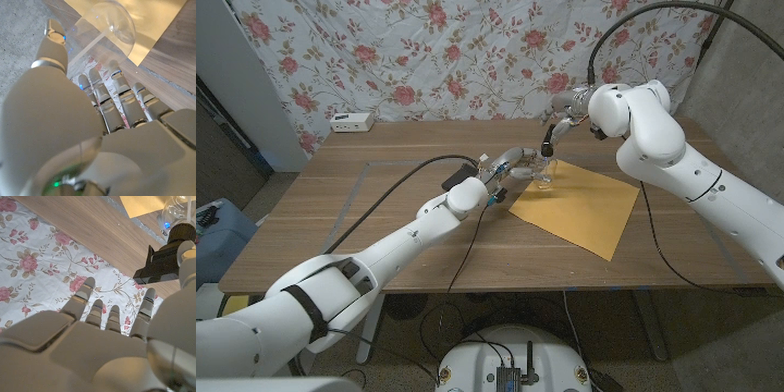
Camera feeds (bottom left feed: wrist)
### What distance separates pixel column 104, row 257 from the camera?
58.1 centimeters

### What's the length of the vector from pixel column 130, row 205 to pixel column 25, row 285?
43.1 centimeters

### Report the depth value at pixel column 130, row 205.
33.0 centimeters

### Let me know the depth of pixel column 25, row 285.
54.5 centimeters

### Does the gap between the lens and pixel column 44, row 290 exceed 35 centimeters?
yes

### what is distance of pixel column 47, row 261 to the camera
57.4 centimeters

